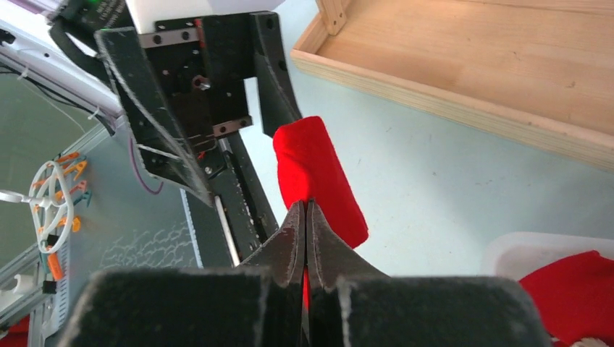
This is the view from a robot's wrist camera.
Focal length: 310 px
Question: depth check: the point at x=160, y=76 beyond the point at x=277, y=245?
Answer: Yes

Question: Please tell me the depth of the point at x=307, y=158 as seen from the camera.
Answer: 16.2 centimeters

Question: I'm wondering how far the point at x=160, y=76 is from the point at x=307, y=158.
Answer: 14.3 centimeters

